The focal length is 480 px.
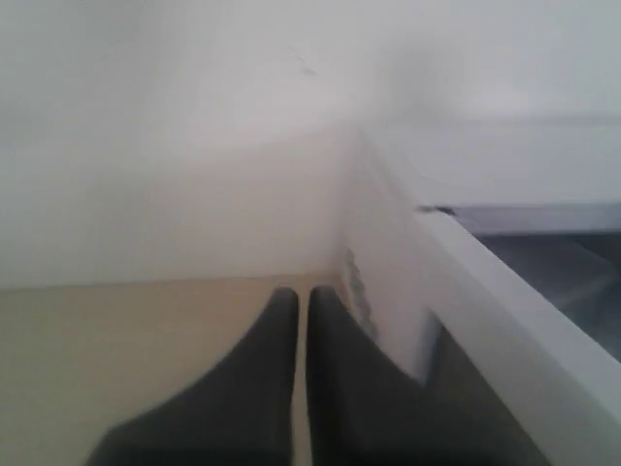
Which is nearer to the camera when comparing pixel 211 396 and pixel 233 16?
pixel 211 396

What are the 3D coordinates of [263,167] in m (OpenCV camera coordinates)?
(-0.060, -0.059, 0.637)

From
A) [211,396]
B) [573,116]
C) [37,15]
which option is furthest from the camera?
[573,116]

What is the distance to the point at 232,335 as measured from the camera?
607mm

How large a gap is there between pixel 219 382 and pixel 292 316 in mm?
29

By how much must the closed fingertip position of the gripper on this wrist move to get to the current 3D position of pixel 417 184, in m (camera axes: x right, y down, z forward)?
(0.097, -0.056, 0.311)

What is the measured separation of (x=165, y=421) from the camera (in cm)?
6.1

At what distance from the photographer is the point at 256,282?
2.333 ft

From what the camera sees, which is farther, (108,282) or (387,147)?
(108,282)

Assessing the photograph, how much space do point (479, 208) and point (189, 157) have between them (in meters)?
0.381

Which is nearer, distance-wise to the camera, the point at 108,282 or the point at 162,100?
the point at 162,100

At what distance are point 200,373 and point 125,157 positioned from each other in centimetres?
28.3

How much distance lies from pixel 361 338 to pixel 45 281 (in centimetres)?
69.3

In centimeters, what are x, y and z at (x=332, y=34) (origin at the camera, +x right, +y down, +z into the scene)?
(2.9, -21.4, 57.9)

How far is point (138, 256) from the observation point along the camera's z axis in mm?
669

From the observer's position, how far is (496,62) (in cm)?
61.0

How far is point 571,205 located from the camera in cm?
39.8

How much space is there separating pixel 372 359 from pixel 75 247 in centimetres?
65.8

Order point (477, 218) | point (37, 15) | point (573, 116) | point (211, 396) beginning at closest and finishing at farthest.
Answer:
point (211, 396)
point (477, 218)
point (37, 15)
point (573, 116)

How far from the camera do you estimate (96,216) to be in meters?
0.637

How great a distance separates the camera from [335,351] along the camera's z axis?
0.280ft

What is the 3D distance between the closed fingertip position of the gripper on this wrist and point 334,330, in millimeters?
29

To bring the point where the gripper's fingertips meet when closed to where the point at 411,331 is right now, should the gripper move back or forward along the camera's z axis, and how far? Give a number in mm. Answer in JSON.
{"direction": "forward", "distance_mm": 287}

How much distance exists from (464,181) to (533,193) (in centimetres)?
5.8

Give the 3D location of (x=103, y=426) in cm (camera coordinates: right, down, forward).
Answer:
(-20.2, 21.2, 47.6)

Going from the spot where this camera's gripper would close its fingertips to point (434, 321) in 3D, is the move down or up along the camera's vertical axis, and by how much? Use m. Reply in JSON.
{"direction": "down", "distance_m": 0.052}

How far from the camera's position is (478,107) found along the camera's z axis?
0.632 m
